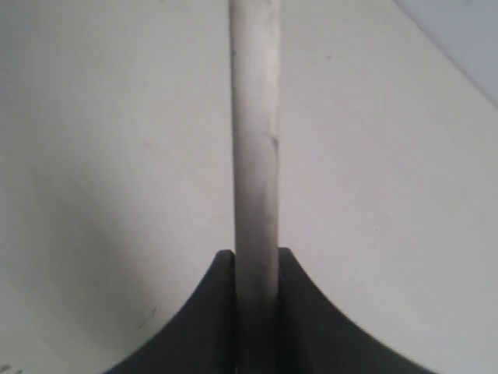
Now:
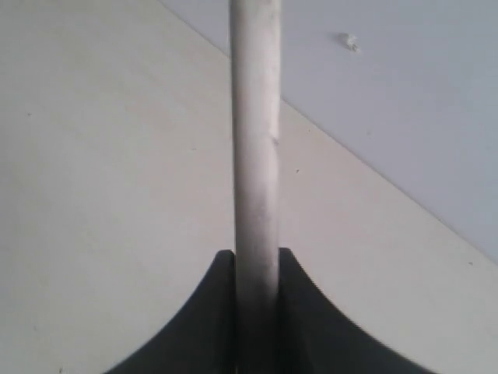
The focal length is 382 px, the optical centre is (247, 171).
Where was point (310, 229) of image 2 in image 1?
[328, 152]
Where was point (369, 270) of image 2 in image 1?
[413, 228]
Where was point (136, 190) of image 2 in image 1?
[54, 54]
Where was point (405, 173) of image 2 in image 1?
out of view
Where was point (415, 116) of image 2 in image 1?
out of view
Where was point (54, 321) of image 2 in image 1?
out of view
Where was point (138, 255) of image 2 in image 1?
[41, 154]
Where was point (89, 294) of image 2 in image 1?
out of view
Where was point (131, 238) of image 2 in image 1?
[35, 127]
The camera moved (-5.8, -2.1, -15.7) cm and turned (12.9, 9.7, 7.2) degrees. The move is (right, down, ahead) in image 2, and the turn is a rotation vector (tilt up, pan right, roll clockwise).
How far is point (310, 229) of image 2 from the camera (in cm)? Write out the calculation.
Match in image 1: (328, 152)
Lens distortion: small
Corrected for the turn = (328, 152) rotated by (-12.9, -9.7, -7.2) degrees = (265, 232)
Parallax in x = 265 - 310 = -45 px
Pixels from centre = 265 - 247 = 18 px
Depth = (focal length · move right - pixels from centre · move ahead) / parallax = (382 · (-5.8) - 18 · (-15.7)) / (-45) = (-2215.6 - (-282.6)) / (-45) = -1933 / (-45) = 43.0 cm
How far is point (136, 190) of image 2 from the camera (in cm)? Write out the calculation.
Match in image 1: (54, 54)
Lens distortion: small
Corrected for the turn = (54, 54) rotated by (-12.9, -9.7, -7.2) degrees = (-35, 166)
Parallax in x = -35 - 136 = -171 px
Pixels from centre = -35 - 247 = -282 px
Depth = (focal length · move right - pixels from centre · move ahead) / parallax = (382 · (-5.8) - (-282) · (-15.7)) / (-171) = (-2215.6 - 4427.4) / (-171) = -6643 / (-171) = 38.8 cm
